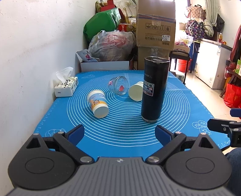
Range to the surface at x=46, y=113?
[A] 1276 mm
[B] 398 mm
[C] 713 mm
[B] 398 mm
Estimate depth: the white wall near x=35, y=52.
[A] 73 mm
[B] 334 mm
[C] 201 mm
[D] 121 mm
[B] 334 mm
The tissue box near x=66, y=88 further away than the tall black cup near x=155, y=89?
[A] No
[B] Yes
[B] Yes
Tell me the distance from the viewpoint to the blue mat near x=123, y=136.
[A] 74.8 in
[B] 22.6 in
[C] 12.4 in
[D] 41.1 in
[C] 12.4 in
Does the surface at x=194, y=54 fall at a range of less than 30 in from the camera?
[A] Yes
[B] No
[B] No
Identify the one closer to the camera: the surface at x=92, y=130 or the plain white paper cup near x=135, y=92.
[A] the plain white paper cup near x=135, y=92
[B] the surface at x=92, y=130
[B] the surface at x=92, y=130
